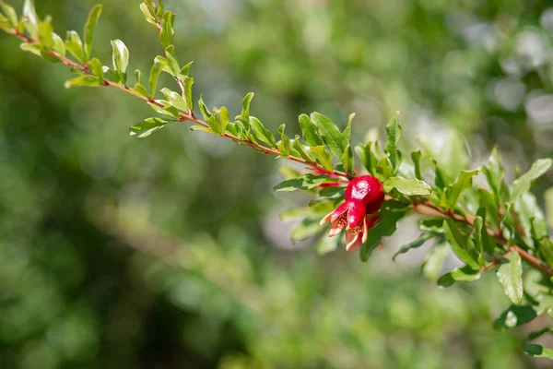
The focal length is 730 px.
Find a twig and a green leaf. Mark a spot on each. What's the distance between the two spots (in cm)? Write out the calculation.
Twig: at (182, 116), depth ≈ 36.1 cm
Green leaf: at (394, 142), depth ≈ 37.3 cm
Difference in the image plane ≈ 10.7 cm
Depth difference = 37.3 - 36.1 = 1.2 cm
Total distance = sqrt(difference in the image plane^2 + depth difference^2) = sqrt(10.7^2 + 1.2^2) = 10.8 cm
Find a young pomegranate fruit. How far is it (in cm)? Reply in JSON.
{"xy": [357, 210], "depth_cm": 34.9}
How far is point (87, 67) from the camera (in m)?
0.357
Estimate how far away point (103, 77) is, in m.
0.354
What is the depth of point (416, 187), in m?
0.345
